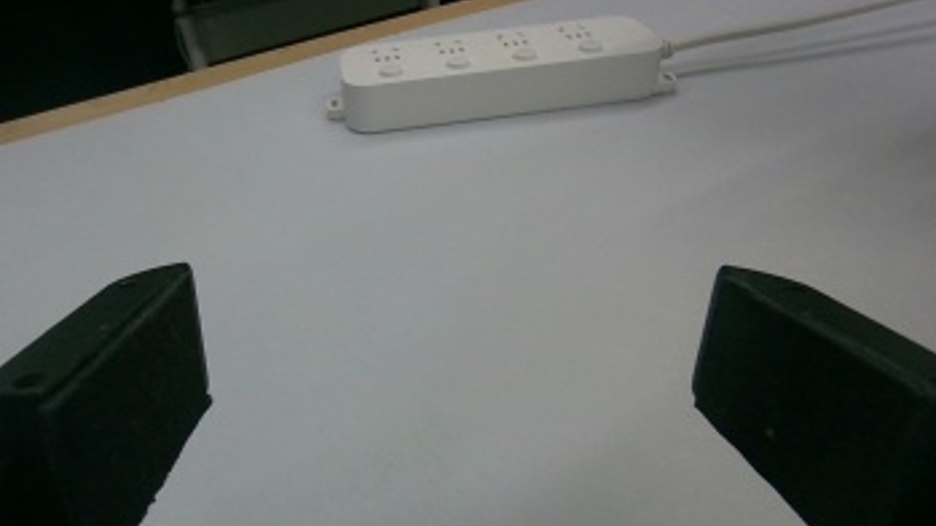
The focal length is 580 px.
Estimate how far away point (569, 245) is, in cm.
27.6
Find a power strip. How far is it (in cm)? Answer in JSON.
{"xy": [497, 71], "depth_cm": 35.3}
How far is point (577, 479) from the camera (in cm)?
18.8
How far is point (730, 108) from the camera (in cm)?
36.2
